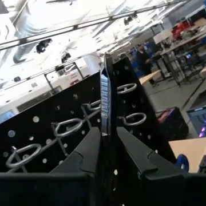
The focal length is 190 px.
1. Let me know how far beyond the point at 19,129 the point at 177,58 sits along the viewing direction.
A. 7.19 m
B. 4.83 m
B. 4.83 m
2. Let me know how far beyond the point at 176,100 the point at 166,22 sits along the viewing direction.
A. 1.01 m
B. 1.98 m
A. 1.01 m
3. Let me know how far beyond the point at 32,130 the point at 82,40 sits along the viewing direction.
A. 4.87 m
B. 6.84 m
A. 4.87 m
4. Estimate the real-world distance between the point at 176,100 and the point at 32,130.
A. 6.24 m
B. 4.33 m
B. 4.33 m
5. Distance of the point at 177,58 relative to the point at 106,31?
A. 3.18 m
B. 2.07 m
B. 2.07 m
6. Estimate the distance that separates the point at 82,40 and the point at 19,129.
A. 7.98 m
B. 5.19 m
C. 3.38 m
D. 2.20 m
B. 5.19 m
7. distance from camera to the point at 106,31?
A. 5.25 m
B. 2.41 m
A. 5.25 m
